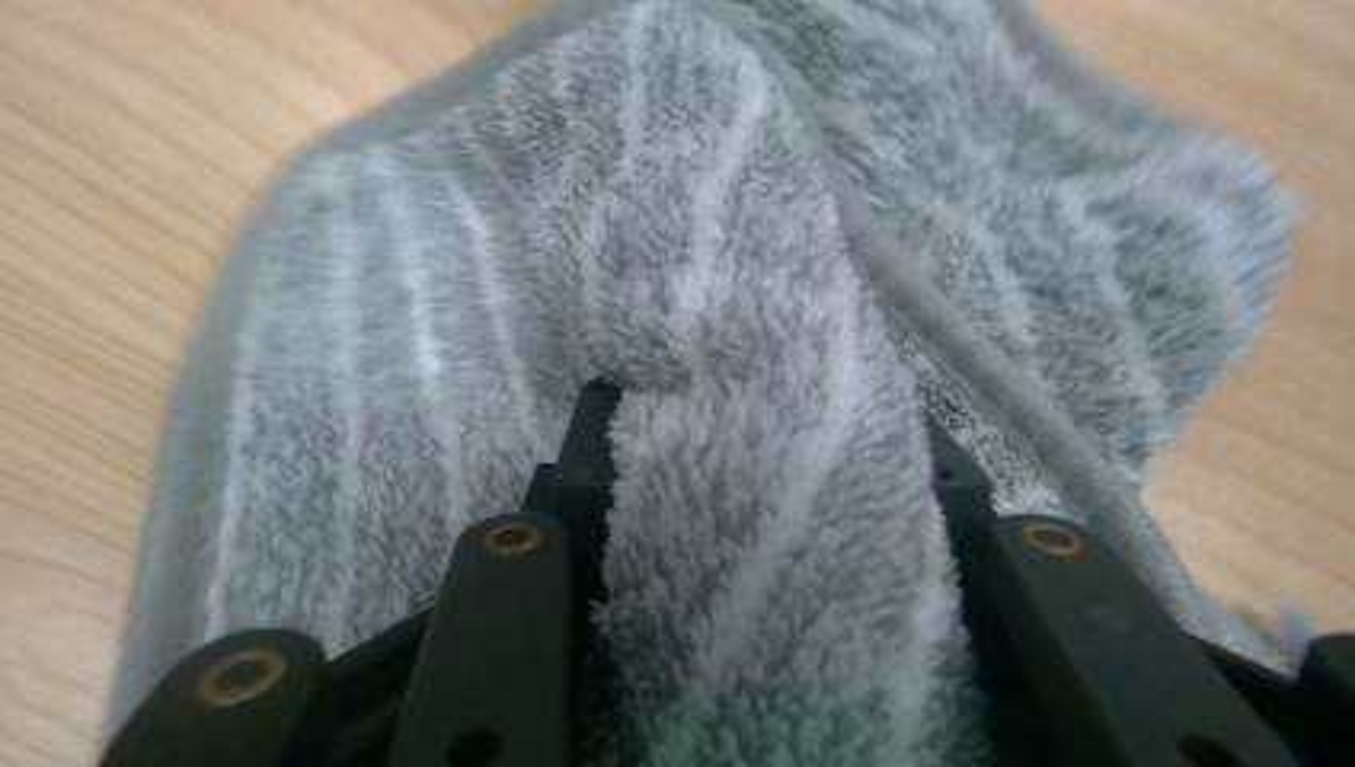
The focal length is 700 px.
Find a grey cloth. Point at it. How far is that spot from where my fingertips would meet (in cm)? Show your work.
Where the fingertips would meet: pixel (730, 436), depth ≈ 11.2 cm
Grey cloth: pixel (816, 215), depth ≈ 8.9 cm
Ahead = object depth - fingertip depth = 8.9 - 11.2 = -2.3 cm
Right of the fingertips ≈ 0.9 cm
Down from the fingertips ≈ -3.0 cm
Distance = √(ahead² + right² + down²) = √((-2.3)² + 0.9² + (-3.0)²) = 3.9 cm
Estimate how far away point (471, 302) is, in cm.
11.0
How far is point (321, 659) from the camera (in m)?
0.060
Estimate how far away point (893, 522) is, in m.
0.070
